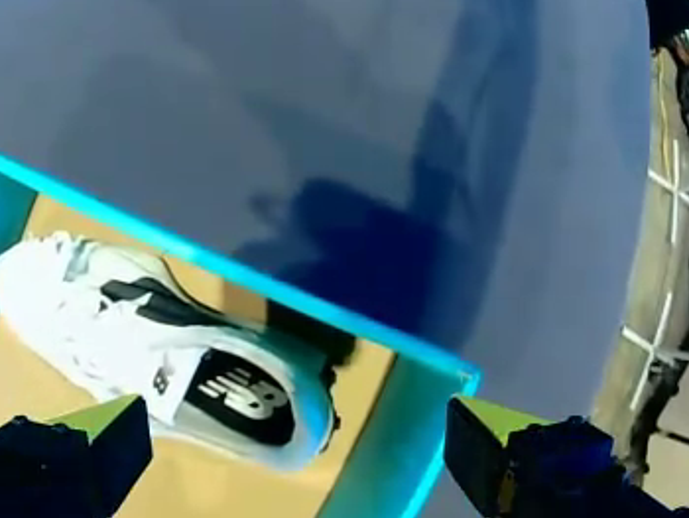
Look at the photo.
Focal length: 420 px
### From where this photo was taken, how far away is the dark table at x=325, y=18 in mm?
359

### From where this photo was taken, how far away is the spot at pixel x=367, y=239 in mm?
350

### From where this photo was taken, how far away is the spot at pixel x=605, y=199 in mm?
389

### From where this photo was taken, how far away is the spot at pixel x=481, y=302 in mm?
361

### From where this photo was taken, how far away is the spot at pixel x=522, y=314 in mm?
366

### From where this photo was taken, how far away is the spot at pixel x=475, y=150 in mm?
369

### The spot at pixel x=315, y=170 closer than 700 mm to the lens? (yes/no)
yes

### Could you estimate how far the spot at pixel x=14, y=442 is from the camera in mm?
55

